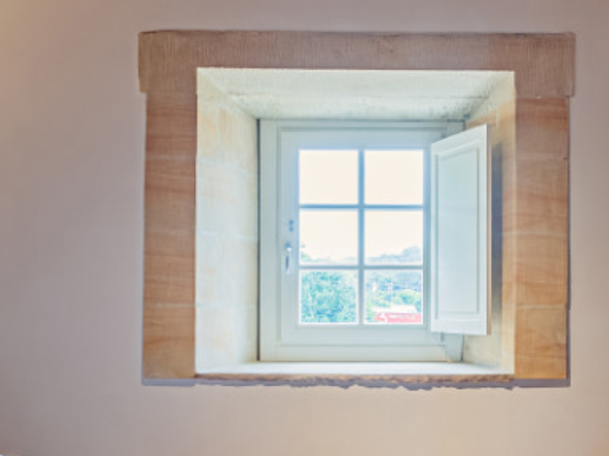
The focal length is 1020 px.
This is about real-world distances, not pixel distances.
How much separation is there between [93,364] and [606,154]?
2.18m

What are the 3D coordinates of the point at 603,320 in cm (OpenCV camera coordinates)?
(119, 37, 393)

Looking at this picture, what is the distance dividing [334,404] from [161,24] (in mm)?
1635

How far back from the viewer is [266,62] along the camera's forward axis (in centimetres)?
408

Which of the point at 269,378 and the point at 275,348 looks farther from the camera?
the point at 275,348

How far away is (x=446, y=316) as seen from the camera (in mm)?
4436

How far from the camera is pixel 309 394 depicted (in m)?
4.00

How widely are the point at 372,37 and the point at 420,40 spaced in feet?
0.61

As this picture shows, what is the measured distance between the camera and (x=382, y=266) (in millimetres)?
4802

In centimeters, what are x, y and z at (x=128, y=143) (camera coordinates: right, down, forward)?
(-68, -31, 413)

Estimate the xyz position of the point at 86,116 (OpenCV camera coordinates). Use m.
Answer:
(-0.83, -0.42, 4.15)

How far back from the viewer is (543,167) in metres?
3.98

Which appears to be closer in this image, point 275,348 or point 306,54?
point 306,54

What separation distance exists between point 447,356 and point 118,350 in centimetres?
156

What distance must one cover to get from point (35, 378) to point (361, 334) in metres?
1.50

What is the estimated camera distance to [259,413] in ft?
13.1

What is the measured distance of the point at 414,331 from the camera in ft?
15.6

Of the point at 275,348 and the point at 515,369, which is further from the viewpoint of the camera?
the point at 275,348

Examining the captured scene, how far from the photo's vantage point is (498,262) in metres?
4.31

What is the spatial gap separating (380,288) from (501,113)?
1.03m

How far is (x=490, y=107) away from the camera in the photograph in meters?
4.43
